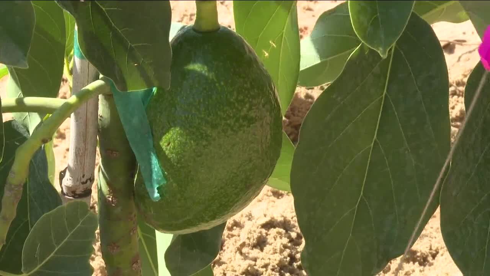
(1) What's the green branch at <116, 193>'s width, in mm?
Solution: I'd estimate 20 mm.
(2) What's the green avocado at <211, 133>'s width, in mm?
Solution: I'd estimate 76 mm.
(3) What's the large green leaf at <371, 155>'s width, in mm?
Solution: I'd estimate 89 mm.
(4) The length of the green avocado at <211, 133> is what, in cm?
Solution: Approximately 11.6 cm.
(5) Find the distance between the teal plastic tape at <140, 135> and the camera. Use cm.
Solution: It's roughly 51.6 cm from the lens.
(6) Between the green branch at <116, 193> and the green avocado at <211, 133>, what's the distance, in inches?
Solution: Around 3.6 in.
